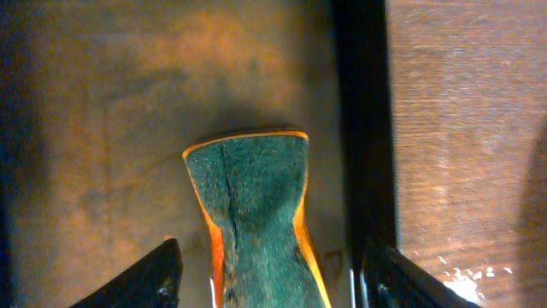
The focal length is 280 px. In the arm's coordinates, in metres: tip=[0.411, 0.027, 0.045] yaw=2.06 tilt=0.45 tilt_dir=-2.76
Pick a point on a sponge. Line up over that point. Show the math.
Sponge: at (248, 168)
Spot straight below the gripper: (268, 232)
Error right in the image ≈ -0.009 m
Error up in the image ≈ 0.028 m
Image right, in the arm's axes = (cos(yaw), sin(yaw)) = (cos(2.06), sin(2.06)) = (-0.470, 0.883)
Image up, in the arm's axes = (-sin(yaw), cos(yaw)) = (-0.883, -0.470)
Move = error right × image right + error up × image up = -0.009 × (-0.470, 0.883) + 0.028 × (-0.883, -0.470) = (-0.020, -0.021) m
New position = tip + move = (0.411, 0.027) + (-0.020, -0.021) = (0.391, 0.006) m
Distance to move = √((-0.020)² + (-0.021)²) = 0.029 m
Lined up to begin with (within 0.02 m)? 0.029 ≥ 0.02, so no
